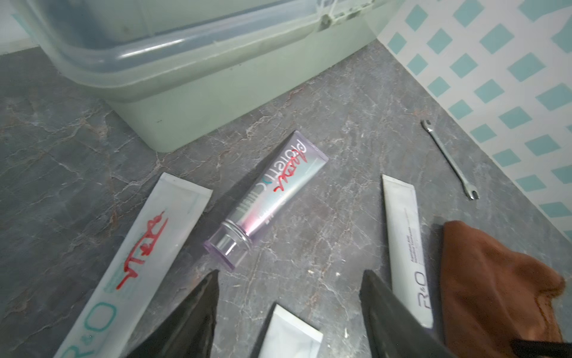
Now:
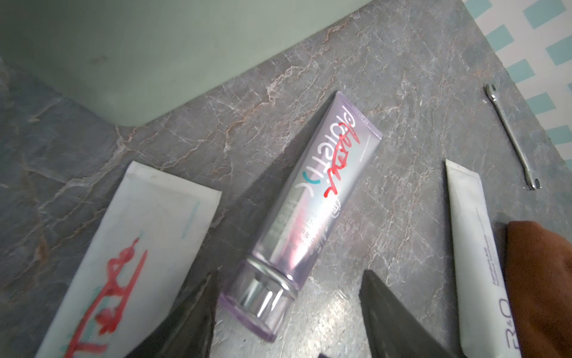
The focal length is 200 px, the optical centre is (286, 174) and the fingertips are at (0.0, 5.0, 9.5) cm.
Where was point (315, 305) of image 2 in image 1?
[272, 268]
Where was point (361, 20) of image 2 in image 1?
[315, 84]
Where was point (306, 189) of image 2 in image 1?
[262, 186]
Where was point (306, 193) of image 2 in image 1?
[262, 189]
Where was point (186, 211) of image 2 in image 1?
[191, 199]
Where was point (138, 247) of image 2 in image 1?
[163, 215]
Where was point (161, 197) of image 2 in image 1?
[177, 191]
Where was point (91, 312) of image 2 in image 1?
[138, 244]
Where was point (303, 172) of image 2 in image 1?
[261, 177]
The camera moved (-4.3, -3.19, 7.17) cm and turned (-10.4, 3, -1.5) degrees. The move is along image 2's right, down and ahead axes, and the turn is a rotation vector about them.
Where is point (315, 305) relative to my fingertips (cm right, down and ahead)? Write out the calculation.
Match in image 1: (272, 268)
Lens distortion: small
Without the rotation = (272, 268) rotated by (10.4, -3, 1.5) degrees = (261, 227)
Parallax in y = 227 − 305 = -78 px
Pixels from centre = 227 − 174 = 53 px
Depth = (focal length × move down − pixels from centre × move ahead) ÷ parallax = (200 × (-3.19) − 53 × 7.17) ÷ (-78) = (-638 − 380.01) ÷ (-78) = -1018.01 ÷ (-78) = 13.1 cm
Right of the camera ≈ 1.9 cm
Down from the camera ≈ 8.0 cm
From the fingertips = (right, down, depth) − fingertips = (1.9, 8.0, 13.1) − (0.0, 5.0, 9.5) = (1.9, 3.0, 3.6) cm
Between the fingers? no
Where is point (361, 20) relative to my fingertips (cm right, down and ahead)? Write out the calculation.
Match in image 1: (315, 84)
Lens distortion: small
Without the rotation = (315, 84) rotated by (10.4, -3, 1.5) degrees = (310, 38)
Parallax in x = 310 − 361 = -51 px
Pixels from centre = 310 − 286 = 24 px
Depth = (focal length × move right − pixels from centre × move ahead) ÷ parallax = (200 × (-4.3) − 24 × 7.17) ÷ (-51) = (-860 − 172.08) ÷ (-51) = -1032.08 ÷ (-51) = 20.2 cm
Right of the camera ≈ 7.6 cm
Down from the camera ≈ -14.6 cm
From the fingertips = (right, down, depth) − fingertips = (7.6, -14.6, 20.2) − (0.0, 5.0, 9.5) = (7.6, -19.6, 10.7) cm
Between the fingers? no
